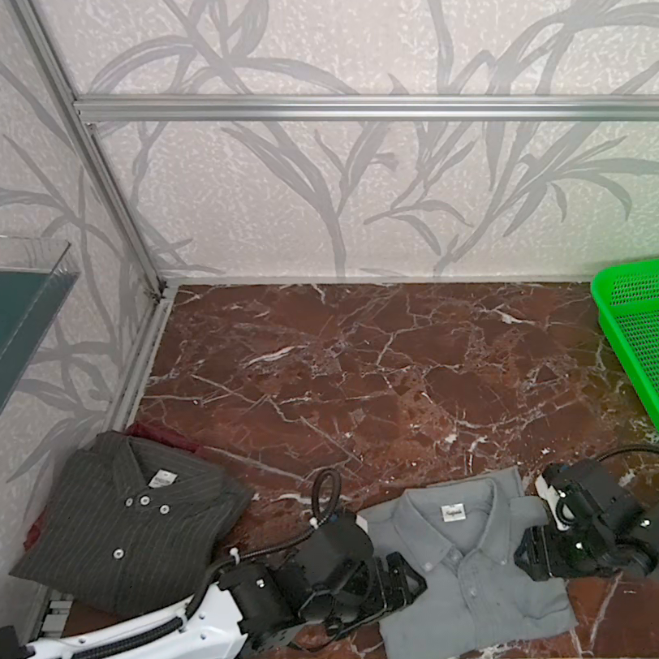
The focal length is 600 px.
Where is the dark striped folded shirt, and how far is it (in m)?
(129, 503), 0.872 m
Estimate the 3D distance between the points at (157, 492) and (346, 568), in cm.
36.9
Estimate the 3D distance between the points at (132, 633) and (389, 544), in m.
0.41
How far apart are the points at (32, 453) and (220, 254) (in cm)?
51.0
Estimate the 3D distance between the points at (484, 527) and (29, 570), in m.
0.64
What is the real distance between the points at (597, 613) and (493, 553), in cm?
16.5
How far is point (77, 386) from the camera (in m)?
1.02
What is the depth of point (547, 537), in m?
0.78
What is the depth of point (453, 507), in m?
0.89
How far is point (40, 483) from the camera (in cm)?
91.9
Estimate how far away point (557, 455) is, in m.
0.99
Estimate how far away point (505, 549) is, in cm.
85.4
